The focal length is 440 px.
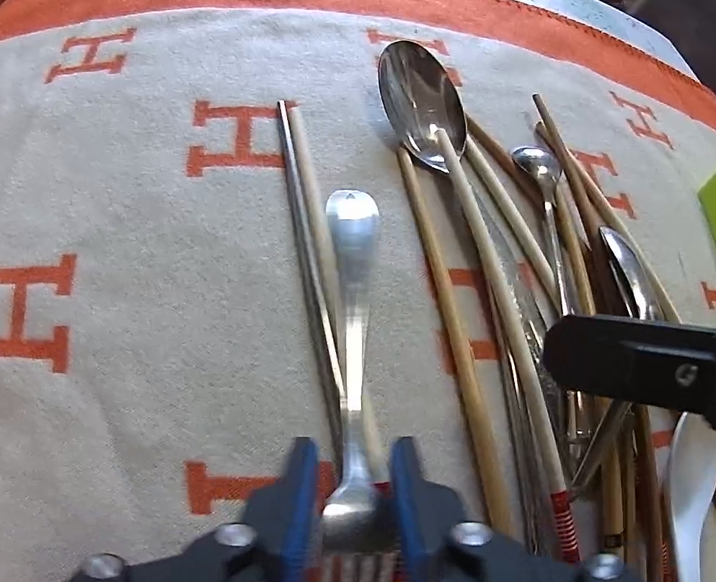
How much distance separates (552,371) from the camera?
10.4cm

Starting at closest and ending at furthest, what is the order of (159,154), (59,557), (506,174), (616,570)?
(616,570), (59,557), (159,154), (506,174)

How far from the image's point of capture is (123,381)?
12.6 centimetres

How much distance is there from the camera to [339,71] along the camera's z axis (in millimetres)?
200

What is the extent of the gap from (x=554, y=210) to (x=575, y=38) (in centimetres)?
21.0

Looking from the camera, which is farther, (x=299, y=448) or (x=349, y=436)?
(x=349, y=436)

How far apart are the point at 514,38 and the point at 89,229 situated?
275 millimetres

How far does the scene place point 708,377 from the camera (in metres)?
0.07

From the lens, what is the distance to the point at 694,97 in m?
0.31

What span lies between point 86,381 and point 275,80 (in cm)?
15.2

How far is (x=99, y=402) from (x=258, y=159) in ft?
0.35

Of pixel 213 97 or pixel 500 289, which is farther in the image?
pixel 213 97

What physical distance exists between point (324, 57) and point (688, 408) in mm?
212

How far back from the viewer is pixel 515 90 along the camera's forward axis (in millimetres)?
224

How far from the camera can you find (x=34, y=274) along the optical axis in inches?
5.21

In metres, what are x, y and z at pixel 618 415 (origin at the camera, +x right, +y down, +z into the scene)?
(0.092, 0.042, 0.133)

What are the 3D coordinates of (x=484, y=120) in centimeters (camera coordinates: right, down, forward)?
(6.3, -8.6, 20.5)

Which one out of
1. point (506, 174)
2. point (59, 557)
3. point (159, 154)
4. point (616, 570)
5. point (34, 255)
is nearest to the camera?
point (616, 570)

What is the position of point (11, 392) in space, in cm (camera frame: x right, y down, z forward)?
(-11.8, 3.2, 11.4)

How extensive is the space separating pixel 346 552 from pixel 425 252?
0.355 ft

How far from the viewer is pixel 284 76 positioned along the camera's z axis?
19.2cm

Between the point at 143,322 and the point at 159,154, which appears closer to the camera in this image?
the point at 143,322

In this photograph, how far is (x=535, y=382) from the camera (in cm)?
14.5
